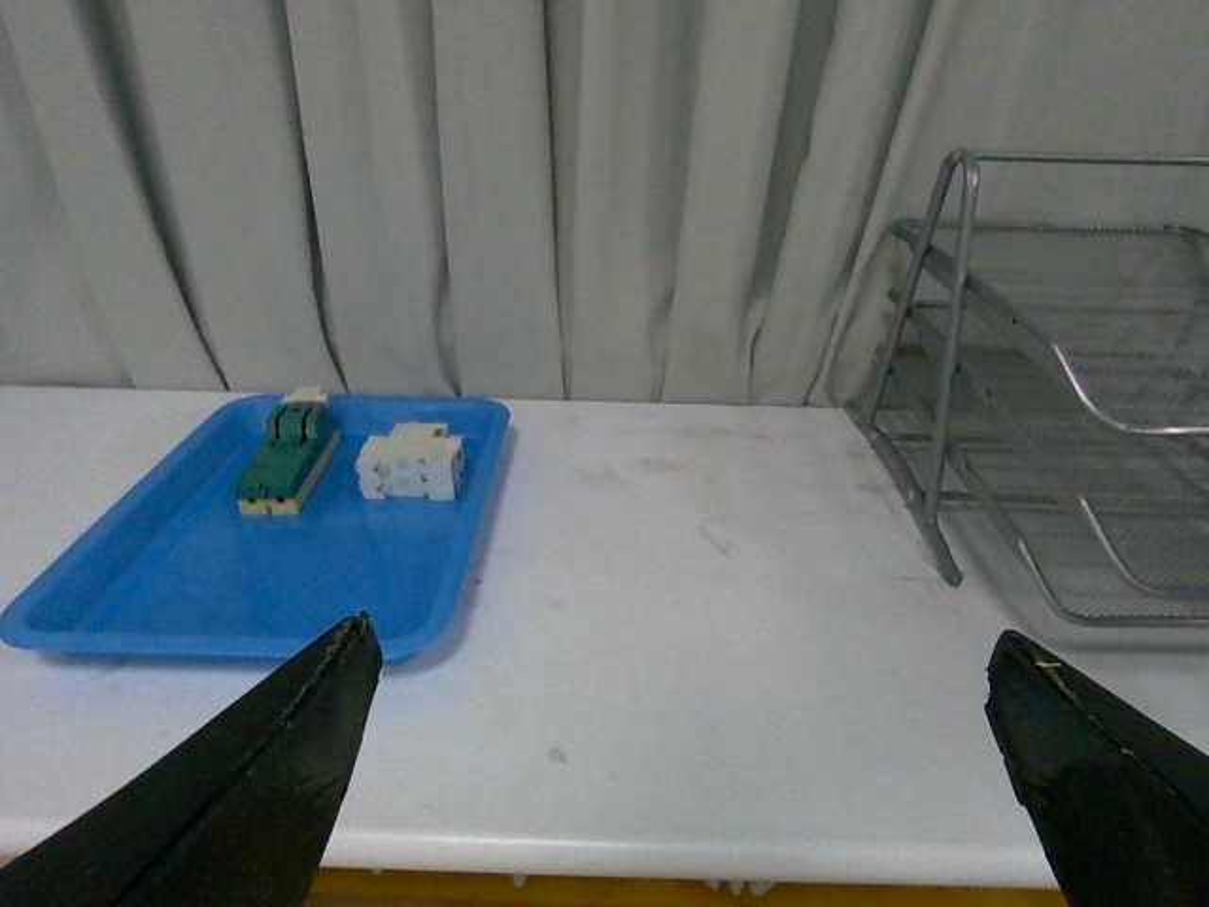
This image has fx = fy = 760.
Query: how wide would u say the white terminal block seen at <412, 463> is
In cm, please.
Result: 8.3
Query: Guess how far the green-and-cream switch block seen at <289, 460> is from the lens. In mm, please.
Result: 604
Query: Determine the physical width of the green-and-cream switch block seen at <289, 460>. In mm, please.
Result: 54
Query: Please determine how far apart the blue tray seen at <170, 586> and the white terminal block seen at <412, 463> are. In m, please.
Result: 0.187
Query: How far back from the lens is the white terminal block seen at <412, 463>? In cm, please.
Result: 59.2
